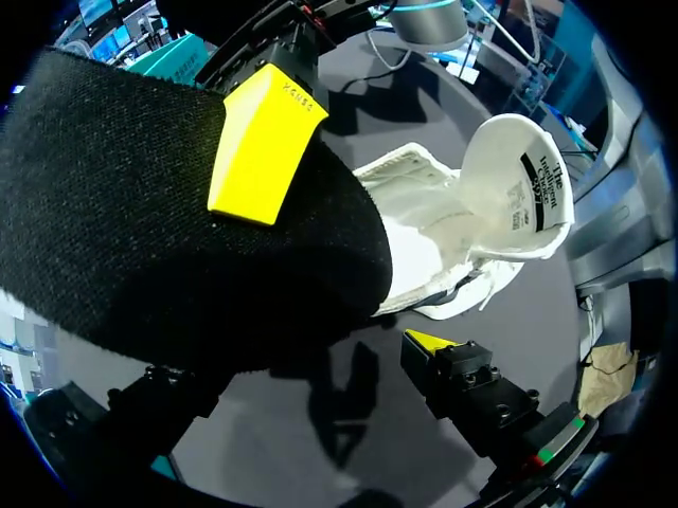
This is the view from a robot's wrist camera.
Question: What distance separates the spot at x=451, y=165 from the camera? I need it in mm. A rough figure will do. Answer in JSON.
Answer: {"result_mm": 254}

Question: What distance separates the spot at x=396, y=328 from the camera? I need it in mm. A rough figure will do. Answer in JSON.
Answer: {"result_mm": 189}

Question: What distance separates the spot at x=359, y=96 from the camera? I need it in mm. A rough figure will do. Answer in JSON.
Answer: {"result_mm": 302}

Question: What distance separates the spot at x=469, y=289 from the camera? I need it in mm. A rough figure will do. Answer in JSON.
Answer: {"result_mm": 158}

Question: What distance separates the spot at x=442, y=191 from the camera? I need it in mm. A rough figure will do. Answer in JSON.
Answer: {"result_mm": 130}

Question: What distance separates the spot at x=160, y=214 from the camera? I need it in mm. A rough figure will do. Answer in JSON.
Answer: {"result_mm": 37}

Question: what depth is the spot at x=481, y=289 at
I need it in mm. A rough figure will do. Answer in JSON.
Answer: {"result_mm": 158}

